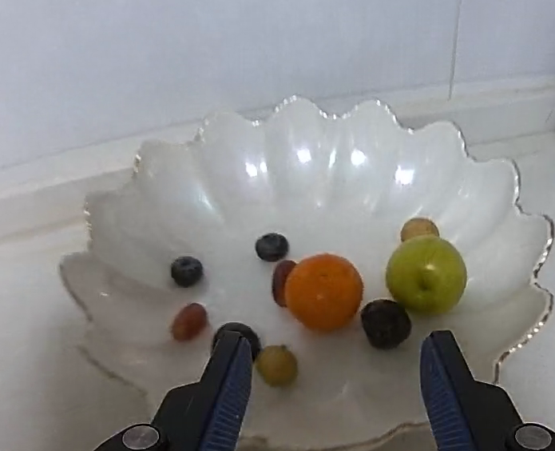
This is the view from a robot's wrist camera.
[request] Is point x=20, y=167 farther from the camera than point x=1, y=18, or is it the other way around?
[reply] point x=20, y=167
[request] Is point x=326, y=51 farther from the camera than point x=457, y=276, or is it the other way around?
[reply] point x=326, y=51
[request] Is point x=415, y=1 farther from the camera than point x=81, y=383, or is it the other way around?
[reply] point x=415, y=1
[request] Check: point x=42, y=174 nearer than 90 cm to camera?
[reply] yes
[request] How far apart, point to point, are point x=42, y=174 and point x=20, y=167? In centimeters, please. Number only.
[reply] 2.2
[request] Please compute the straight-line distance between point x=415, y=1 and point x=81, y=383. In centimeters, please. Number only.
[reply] 37.5
